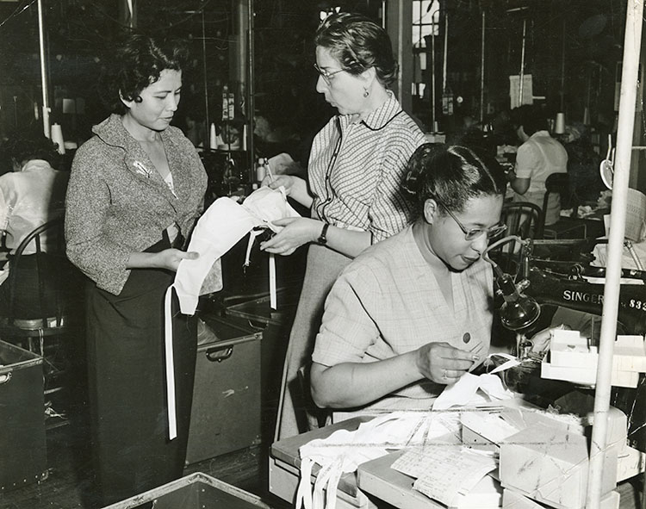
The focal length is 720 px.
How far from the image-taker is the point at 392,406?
1781 millimetres

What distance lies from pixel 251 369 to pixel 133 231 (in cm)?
122

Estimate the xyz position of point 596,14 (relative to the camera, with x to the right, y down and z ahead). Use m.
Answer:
(2.12, -1.86, 5.56)

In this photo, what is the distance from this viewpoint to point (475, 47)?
24.6ft

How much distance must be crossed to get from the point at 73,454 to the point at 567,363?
2.75 m

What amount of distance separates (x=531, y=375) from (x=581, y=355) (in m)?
0.37

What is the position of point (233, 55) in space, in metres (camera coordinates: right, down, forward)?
(-0.78, -1.73, 6.26)

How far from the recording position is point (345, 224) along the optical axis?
2.42m

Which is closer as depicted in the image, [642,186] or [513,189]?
[642,186]

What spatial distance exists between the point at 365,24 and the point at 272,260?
101 centimetres

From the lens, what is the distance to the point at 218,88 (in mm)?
6121

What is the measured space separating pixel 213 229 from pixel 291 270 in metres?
2.41

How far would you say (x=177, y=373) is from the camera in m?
2.63

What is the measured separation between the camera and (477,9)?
23.1 ft

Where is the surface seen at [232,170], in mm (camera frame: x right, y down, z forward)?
(-669, -628, 5344)

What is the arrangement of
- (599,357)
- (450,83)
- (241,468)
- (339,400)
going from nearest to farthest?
(599,357) < (339,400) < (241,468) < (450,83)

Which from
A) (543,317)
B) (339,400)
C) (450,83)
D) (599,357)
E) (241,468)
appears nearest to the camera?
(599,357)

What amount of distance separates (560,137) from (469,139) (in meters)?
1.19

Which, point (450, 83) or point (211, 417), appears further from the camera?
point (450, 83)

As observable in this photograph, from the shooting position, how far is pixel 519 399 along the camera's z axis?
1.71 metres

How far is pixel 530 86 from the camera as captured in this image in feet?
23.5

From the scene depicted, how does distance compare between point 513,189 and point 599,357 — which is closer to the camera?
point 599,357

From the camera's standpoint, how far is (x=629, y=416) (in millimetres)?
1343
